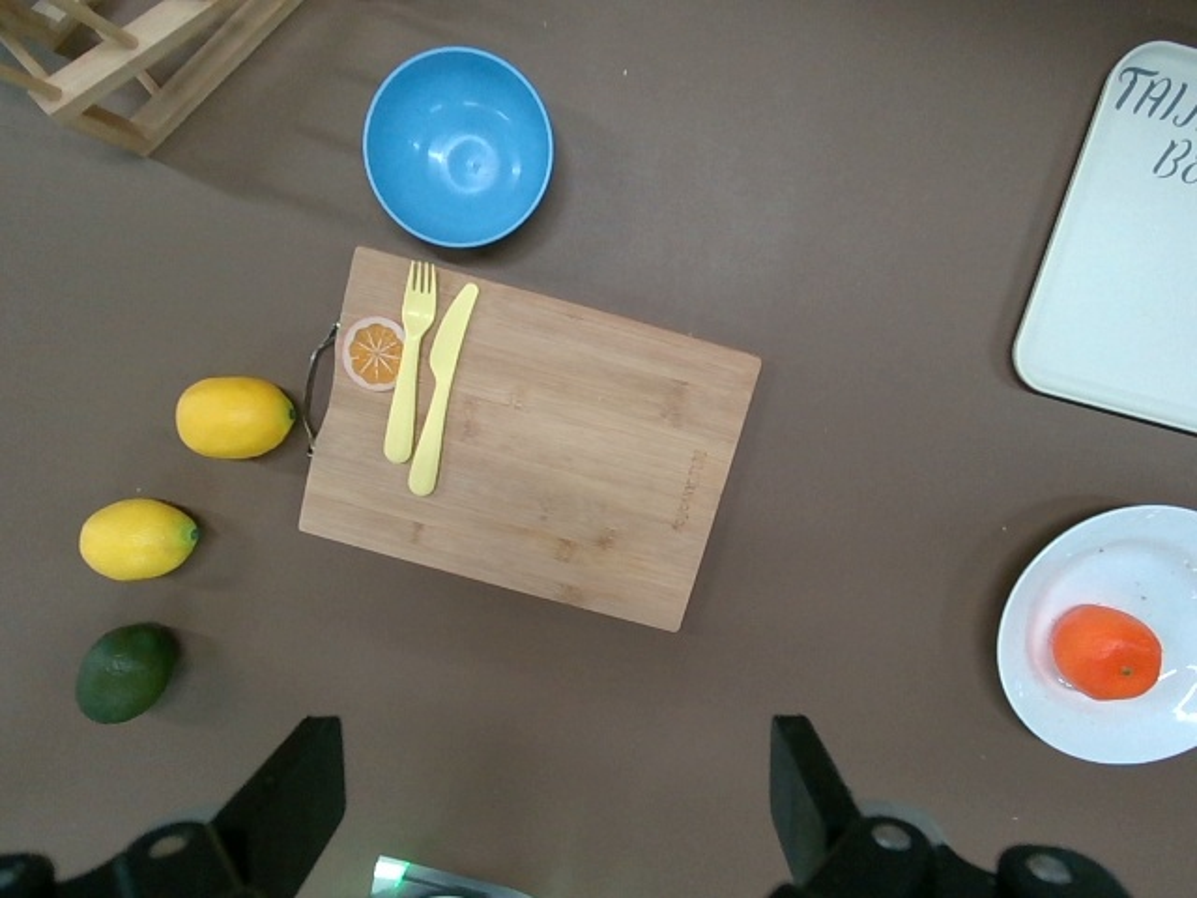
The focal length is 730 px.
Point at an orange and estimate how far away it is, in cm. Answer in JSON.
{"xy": [1108, 651], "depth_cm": 55.8}
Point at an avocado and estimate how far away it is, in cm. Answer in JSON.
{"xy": [129, 672], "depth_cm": 58.3}
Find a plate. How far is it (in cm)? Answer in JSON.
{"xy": [1102, 552], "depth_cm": 59.7}
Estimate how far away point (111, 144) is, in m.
0.564
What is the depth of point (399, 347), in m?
0.568
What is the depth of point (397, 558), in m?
0.612
